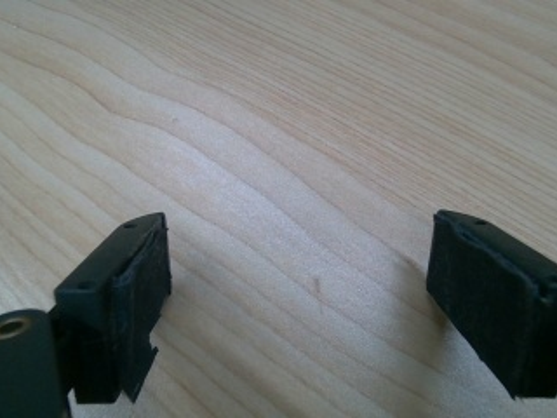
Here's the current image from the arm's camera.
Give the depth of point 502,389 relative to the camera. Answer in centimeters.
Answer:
Approximately 9 cm.
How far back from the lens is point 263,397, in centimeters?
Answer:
Approximately 9 cm.
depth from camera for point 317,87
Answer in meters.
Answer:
Approximately 0.14 m.
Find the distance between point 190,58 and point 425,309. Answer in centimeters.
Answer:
Approximately 12 cm.
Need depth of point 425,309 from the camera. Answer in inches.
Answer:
Approximately 4 in.
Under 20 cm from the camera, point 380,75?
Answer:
Yes.
